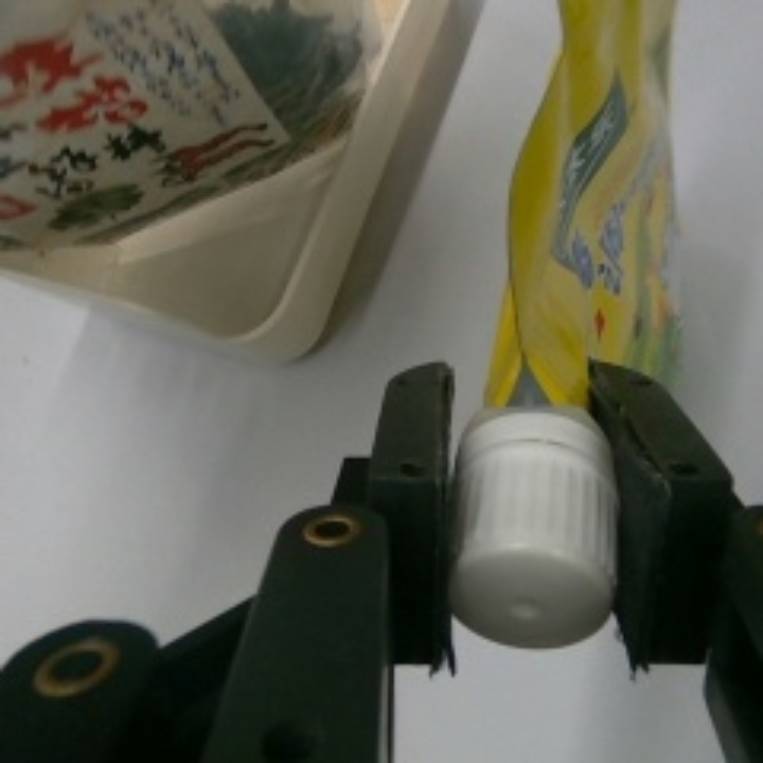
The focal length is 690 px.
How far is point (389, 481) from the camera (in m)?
0.077
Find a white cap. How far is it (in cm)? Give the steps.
Pixel: (535, 494)
Edges: (534, 411), (534, 646)
Size in pixels = 646 − 411 = 235 px
Physical size ≈ 2.9 cm
Depth = focal length × physical size / size in pixels = 690 × 2.9 / 235 = 8.5 cm
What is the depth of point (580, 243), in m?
0.115
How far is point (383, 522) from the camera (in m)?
0.073
